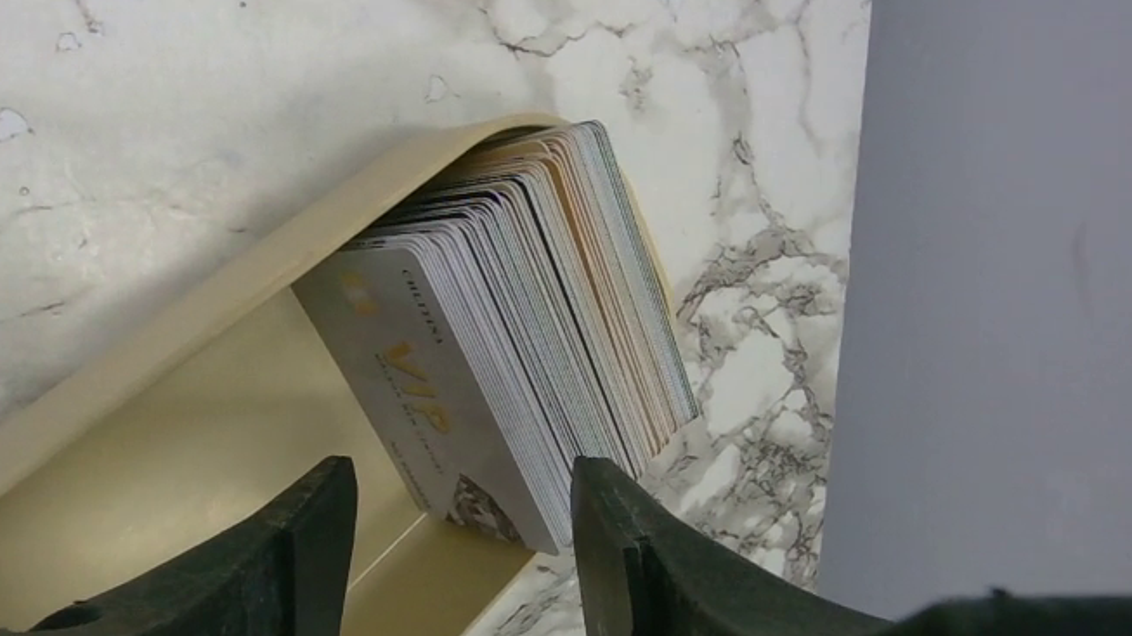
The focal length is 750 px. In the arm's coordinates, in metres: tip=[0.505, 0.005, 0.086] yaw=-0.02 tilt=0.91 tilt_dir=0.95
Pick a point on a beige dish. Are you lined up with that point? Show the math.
Beige dish: pixel (191, 461)
Where the gripper would land if it went straight down: (330, 414)
Gap right in the picture: about -0.037 m
Gap up in the picture: about -0.007 m
Picture right, in the arm's axes = (cos(yaw), sin(yaw)) = (cos(-0.02), sin(-0.02)) = (1.000, -0.020)
Picture up, in the arm's axes = (-sin(yaw), cos(yaw)) = (0.020, 1.000)
Move = gap right * picture right + gap up * picture up = -0.037 * (1.000, -0.020) + (-0.007) * (0.020, 1.000) = (-0.037, -0.006) m
Goal = tip + move = (0.505, 0.005) + (-0.037, -0.006) = (0.468, -0.001) m
Distance to move = sqrt((-0.037)^2 + (-0.006)^2) = 0.037 m
Lined up (within 0.02 m)? 0.037 >= 0.02, so no
